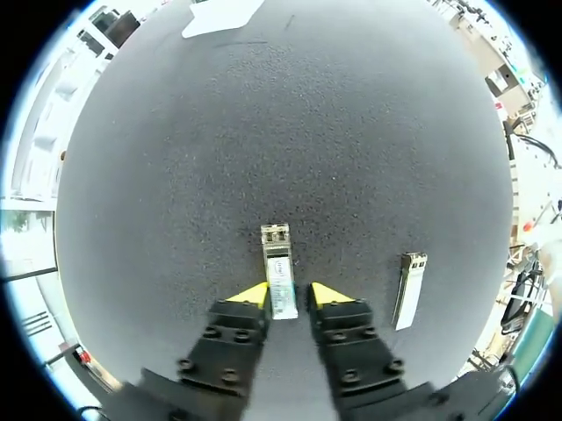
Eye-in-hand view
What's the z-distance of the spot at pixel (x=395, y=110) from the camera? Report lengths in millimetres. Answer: 104
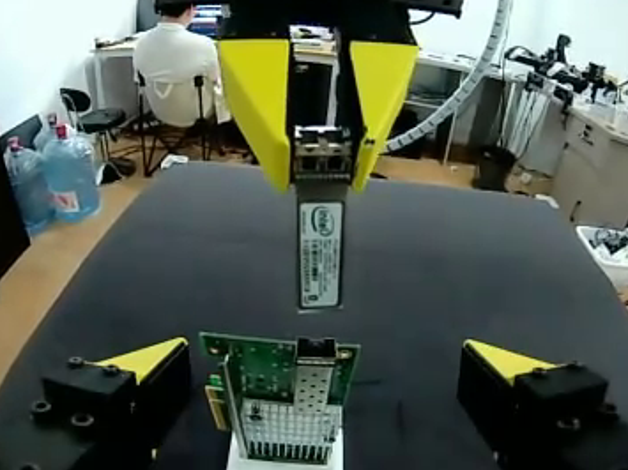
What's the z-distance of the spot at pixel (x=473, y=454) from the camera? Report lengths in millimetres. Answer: 235
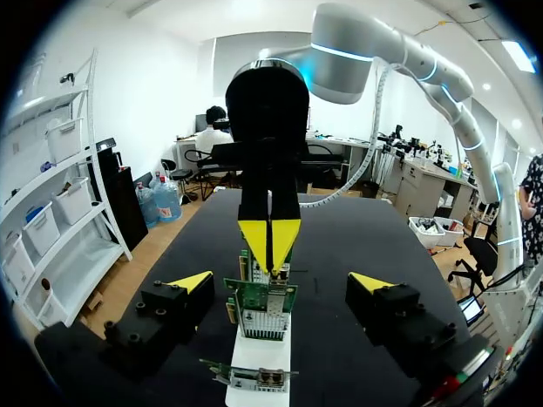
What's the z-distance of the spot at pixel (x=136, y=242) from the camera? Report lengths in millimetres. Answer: 1398
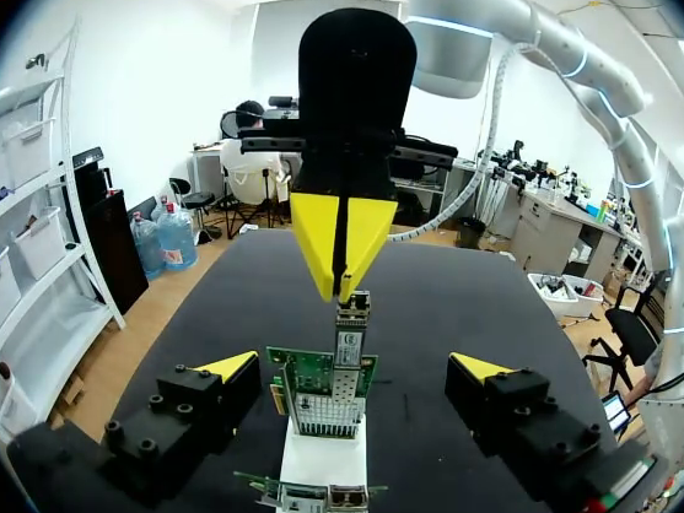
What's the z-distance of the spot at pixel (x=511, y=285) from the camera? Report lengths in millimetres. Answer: 471
